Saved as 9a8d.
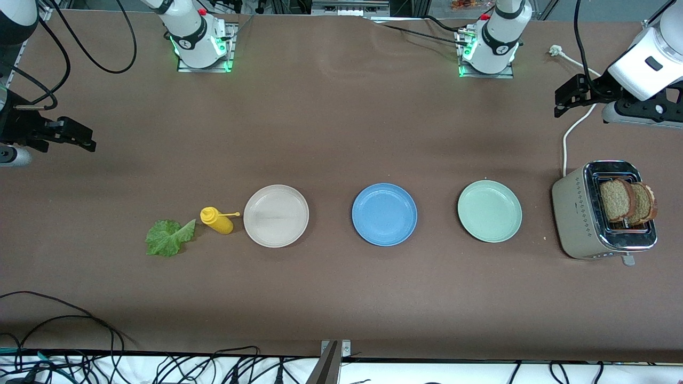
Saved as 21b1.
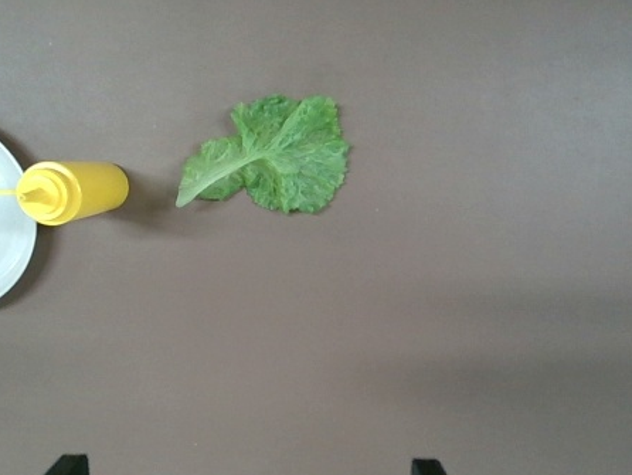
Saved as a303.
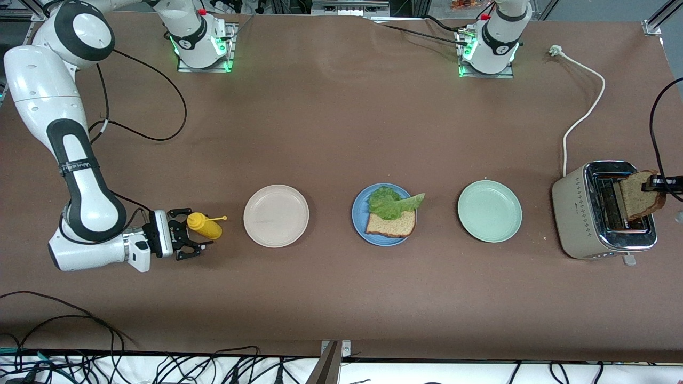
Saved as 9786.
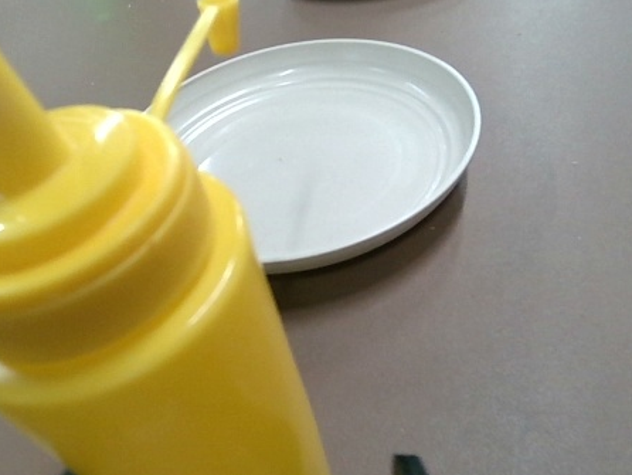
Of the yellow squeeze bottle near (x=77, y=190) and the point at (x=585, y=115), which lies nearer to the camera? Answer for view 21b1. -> Pretty sure it's the yellow squeeze bottle near (x=77, y=190).
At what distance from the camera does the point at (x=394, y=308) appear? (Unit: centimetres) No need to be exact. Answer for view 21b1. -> About 57 cm from the camera.
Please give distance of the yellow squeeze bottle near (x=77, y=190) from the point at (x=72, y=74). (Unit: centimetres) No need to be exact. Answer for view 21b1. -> ~18 cm
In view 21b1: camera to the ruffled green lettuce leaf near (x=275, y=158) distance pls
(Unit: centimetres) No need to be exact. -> 52 cm, roughly.
